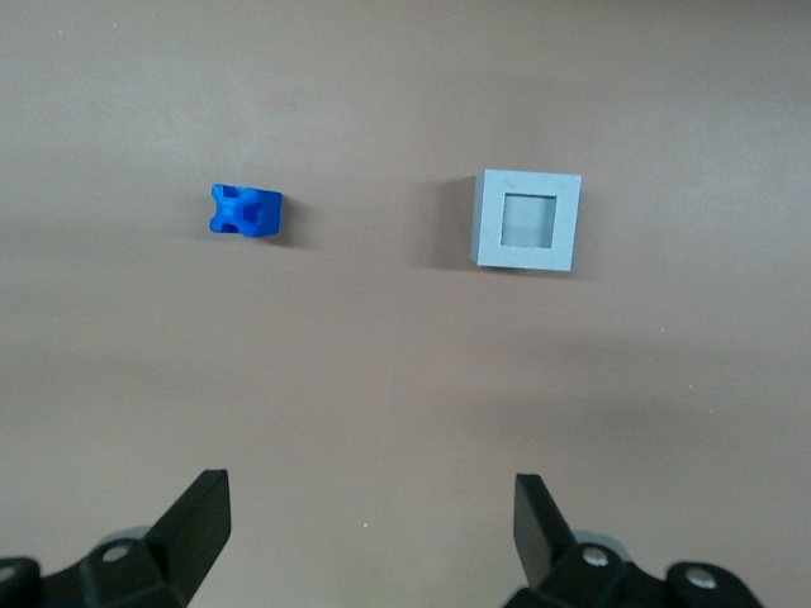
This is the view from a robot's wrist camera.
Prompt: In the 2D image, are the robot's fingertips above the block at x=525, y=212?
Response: no

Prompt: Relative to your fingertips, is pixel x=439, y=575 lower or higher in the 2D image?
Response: lower

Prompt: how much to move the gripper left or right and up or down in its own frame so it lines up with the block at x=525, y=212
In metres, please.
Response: 0.118 metres right, 0.101 metres up

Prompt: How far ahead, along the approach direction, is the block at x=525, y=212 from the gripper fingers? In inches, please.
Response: 13.0 inches

